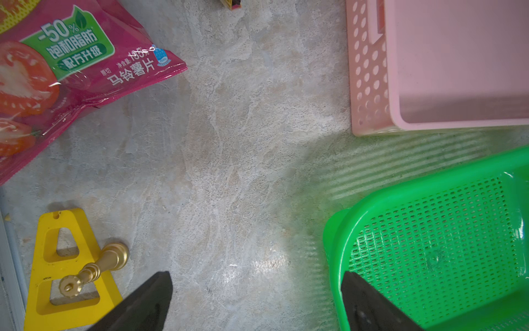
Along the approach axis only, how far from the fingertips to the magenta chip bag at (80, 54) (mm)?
126 mm in the pointing direction.
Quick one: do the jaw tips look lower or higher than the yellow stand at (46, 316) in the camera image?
In the camera image, the jaw tips appear higher than the yellow stand at (46, 316).
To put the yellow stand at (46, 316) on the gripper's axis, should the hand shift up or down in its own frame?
In the gripper's own frame, pointing straight at the yellow stand at (46, 316) requires the gripper to move down.
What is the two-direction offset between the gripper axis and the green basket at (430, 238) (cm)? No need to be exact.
The alignment correction needed for the green basket at (430, 238) in the gripper's own frame is 24 cm right and 10 cm down.
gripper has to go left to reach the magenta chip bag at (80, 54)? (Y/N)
Y
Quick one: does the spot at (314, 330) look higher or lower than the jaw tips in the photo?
The spot at (314, 330) is lower in the photo.
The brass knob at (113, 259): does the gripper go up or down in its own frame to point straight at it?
In gripper coordinates, pointing straight at the brass knob at (113, 259) requires the gripper to move down.
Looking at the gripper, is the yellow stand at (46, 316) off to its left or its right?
Easy: left.
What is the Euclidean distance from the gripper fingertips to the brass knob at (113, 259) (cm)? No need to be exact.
The gap is 20 cm.
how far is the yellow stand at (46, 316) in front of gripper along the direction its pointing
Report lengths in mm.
The yellow stand at (46, 316): 51 mm.
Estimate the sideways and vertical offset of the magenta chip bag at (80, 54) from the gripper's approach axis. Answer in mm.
Move the gripper 156 mm left and 101 mm up.
